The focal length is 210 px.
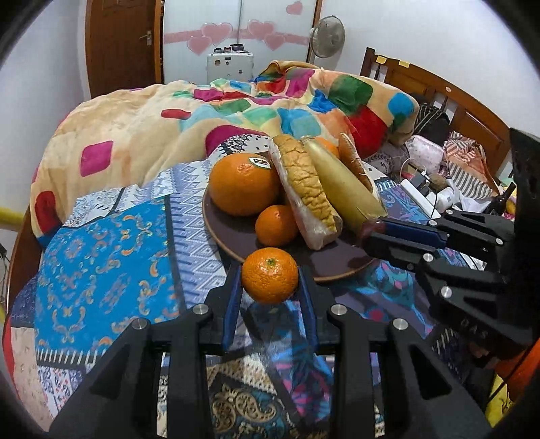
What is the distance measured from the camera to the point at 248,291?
10.9 centimetres

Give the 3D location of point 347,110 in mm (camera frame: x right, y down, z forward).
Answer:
(255, -354, 586)

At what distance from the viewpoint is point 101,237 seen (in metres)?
0.17

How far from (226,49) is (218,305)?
1.82 m

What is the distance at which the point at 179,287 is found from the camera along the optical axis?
15.2 cm

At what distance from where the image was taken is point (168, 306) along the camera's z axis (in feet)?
0.46

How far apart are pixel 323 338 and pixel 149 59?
8.679 ft

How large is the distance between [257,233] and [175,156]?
0.28 meters

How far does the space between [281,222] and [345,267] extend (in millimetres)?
63

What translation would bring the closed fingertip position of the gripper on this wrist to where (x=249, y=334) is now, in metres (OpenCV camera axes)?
(-0.015, 0.050, 0.001)

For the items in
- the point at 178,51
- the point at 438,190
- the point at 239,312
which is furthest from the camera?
the point at 178,51

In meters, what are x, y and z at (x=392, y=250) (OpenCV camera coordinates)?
(0.078, 0.021, 0.115)

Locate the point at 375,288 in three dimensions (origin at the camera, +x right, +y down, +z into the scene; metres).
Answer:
(0.094, 0.064, 0.161)

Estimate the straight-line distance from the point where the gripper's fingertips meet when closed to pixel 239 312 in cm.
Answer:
4.5

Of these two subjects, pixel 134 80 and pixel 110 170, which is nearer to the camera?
pixel 110 170

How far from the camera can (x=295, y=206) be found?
0.446 ft

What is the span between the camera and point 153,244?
178mm

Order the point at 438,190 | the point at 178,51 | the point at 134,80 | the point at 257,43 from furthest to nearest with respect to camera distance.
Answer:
1. the point at 134,80
2. the point at 257,43
3. the point at 178,51
4. the point at 438,190

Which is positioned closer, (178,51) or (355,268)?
(355,268)

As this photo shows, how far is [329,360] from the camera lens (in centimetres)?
11.9

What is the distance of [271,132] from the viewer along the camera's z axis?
0.45 meters

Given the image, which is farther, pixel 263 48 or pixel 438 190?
pixel 263 48

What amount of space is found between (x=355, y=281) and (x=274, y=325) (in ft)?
0.27

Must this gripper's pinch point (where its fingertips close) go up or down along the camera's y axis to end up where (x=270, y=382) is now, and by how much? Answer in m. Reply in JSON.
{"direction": "down", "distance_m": 0.076}

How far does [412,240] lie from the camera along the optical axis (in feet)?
0.40

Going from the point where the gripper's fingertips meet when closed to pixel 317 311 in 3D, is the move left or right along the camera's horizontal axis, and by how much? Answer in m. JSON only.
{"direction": "right", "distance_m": 0.020}

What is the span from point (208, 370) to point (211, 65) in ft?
5.63
